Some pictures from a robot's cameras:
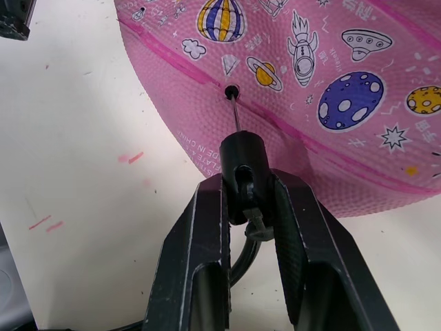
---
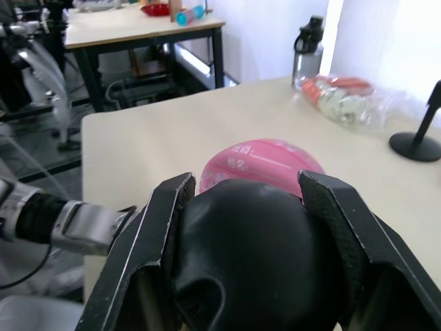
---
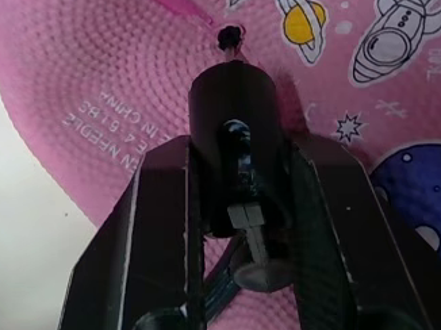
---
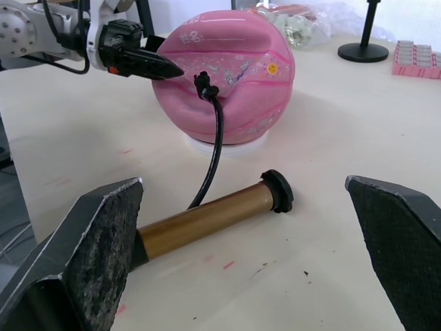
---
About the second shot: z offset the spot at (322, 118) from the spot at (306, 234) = 24.3 inches
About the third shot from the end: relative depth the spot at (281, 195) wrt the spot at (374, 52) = -26.8 inches
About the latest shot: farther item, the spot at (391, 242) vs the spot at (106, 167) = the spot at (106, 167)
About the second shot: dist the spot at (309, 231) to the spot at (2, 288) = 20.4 inches
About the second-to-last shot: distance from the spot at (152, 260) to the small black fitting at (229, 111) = 1.3 inches
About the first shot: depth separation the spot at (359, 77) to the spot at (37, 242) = 5.2 inches
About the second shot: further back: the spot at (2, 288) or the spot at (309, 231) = the spot at (2, 288)
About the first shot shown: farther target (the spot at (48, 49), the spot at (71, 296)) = the spot at (48, 49)
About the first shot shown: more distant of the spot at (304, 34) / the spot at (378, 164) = the spot at (304, 34)
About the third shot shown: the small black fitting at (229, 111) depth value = 3.6 inches
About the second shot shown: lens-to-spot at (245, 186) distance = 3.1 inches
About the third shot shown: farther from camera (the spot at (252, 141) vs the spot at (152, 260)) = the spot at (252, 141)
